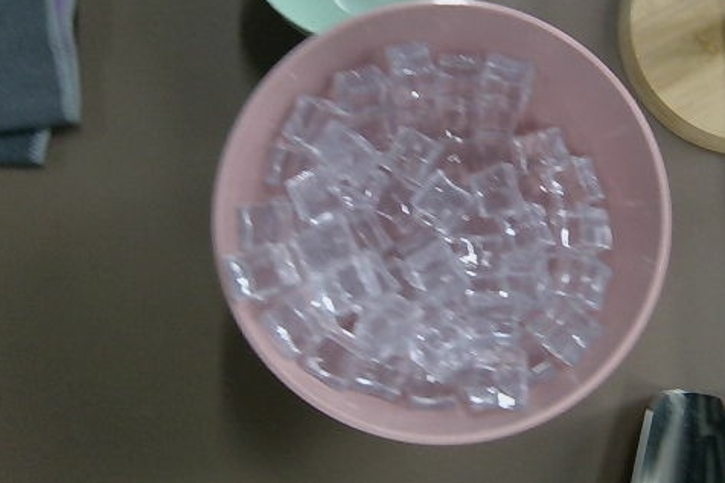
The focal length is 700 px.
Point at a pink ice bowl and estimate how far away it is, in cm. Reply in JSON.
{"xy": [436, 217], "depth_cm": 35.8}
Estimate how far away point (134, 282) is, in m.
0.39
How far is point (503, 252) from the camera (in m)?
0.36
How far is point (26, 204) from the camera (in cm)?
38.8
